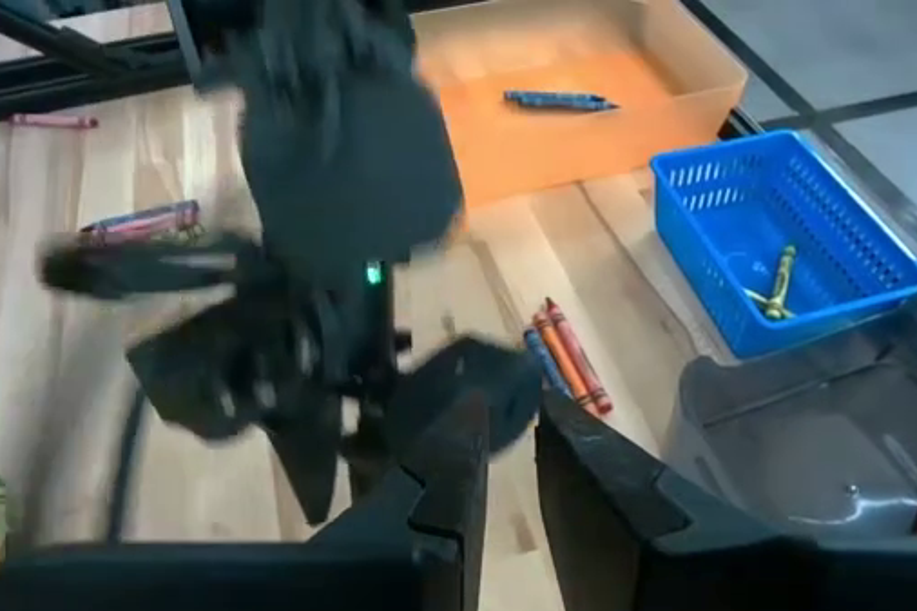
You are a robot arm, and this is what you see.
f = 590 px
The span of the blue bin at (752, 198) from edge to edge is 12 cm.
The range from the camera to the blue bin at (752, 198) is 45 cm.
